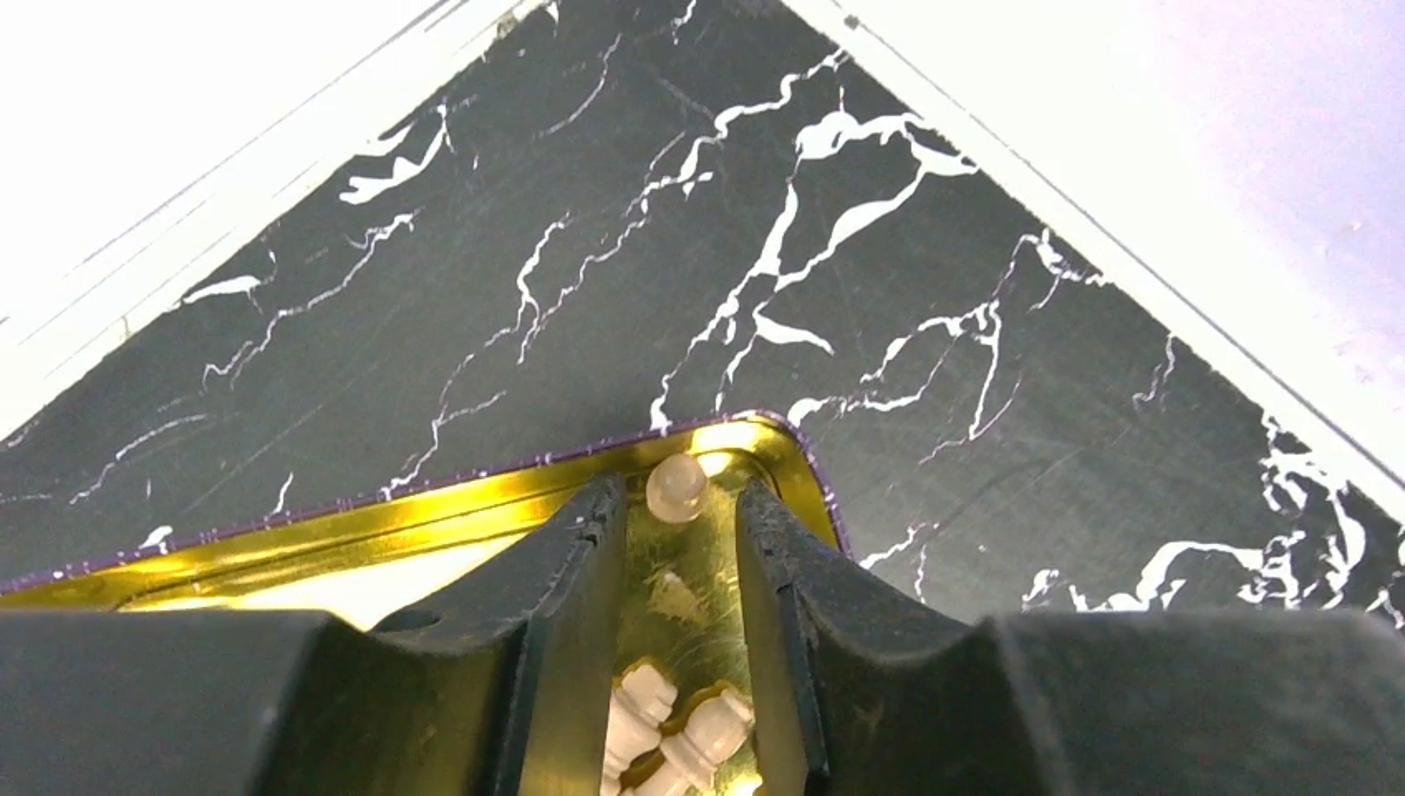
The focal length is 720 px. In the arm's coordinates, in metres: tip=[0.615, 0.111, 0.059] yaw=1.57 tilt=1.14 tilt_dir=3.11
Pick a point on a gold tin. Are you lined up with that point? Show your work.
Gold tin: at (353, 559)
Going straight down, the gripper lands at: (670, 512)
Gap right in the picture ≈ -0.078 m
Gap up in the picture ≈ -0.013 m
Picture right, in the arm's axes = (cos(yaw), sin(yaw)) = (cos(1.57), sin(1.57)) = (0.001, 1.000)
Picture up, in the arm's axes = (-sin(yaw), cos(yaw)) = (-1.000, 0.001)
Move = gap right · picture right + gap up · picture up = -0.078 · (0.001, 1.000) + (-0.013) · (-1.000, 0.001) = (0.013, -0.078) m
Target = tip + move = (0.615, 0.111) + (0.013, -0.078) = (0.628, 0.033) m
Distance to move = √(0.013² + (-0.078)²) = 0.079 m
Lined up (within 0.02 m)? 0.079 ≥ 0.02, so no
